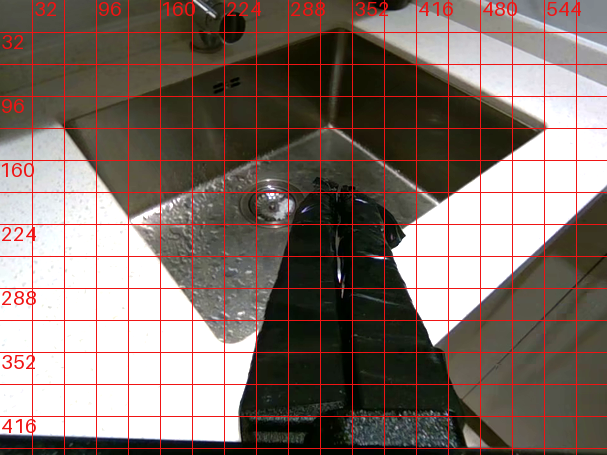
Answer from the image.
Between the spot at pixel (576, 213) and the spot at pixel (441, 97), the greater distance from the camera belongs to the spot at pixel (441, 97).
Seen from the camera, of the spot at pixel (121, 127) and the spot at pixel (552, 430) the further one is the spot at pixel (552, 430).
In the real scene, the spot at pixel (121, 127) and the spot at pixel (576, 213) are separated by 581mm, point to point.
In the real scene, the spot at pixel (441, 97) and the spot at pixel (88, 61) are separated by 535mm, point to point.
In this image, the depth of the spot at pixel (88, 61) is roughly 591mm.
